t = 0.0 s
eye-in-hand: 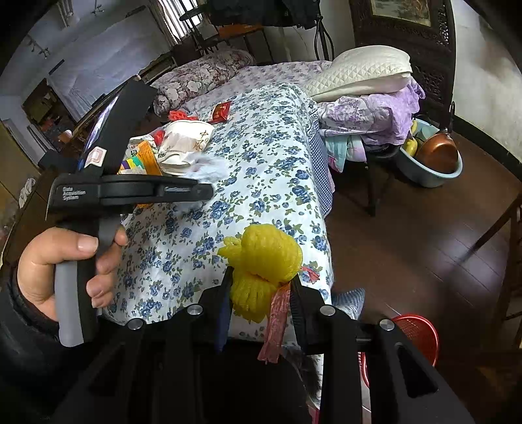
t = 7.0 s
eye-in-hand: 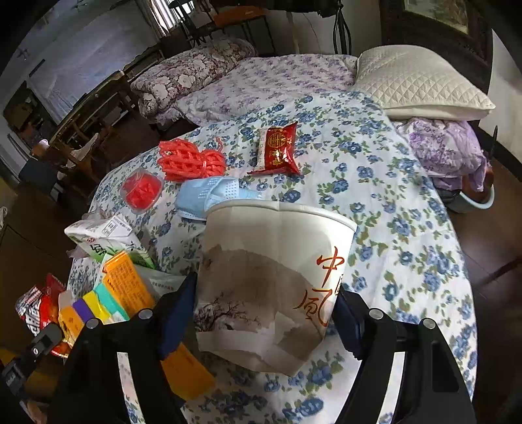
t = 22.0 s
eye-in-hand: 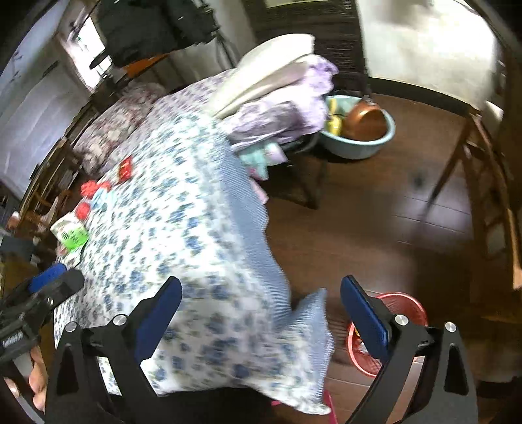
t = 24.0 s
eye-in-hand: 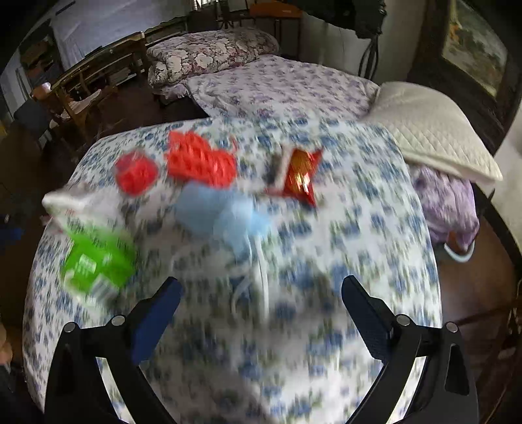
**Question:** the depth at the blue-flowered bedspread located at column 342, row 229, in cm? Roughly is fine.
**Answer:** 15cm.

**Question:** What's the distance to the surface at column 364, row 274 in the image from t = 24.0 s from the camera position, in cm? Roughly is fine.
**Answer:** 13cm.

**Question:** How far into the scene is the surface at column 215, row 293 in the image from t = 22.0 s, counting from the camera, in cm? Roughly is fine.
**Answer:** 17cm.

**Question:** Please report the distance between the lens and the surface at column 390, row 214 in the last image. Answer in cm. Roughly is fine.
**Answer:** 15cm.

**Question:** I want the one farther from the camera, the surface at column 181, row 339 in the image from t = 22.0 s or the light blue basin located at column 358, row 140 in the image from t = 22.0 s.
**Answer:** The light blue basin located at column 358, row 140 in the image from t = 22.0 s.

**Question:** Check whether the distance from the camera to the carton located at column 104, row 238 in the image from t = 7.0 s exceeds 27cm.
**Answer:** No.

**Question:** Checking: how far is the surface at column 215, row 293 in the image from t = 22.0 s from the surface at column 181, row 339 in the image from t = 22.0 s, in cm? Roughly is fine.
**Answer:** 6cm.

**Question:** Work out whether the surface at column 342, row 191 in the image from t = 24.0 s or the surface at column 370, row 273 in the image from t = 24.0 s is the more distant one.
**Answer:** The surface at column 342, row 191 in the image from t = 24.0 s.

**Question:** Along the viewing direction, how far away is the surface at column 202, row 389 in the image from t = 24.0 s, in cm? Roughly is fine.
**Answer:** 9cm.

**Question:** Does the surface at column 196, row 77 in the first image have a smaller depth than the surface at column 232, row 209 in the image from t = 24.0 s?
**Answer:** No.

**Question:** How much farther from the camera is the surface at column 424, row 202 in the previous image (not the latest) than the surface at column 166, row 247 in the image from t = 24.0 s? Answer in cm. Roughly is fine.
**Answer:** 47cm.

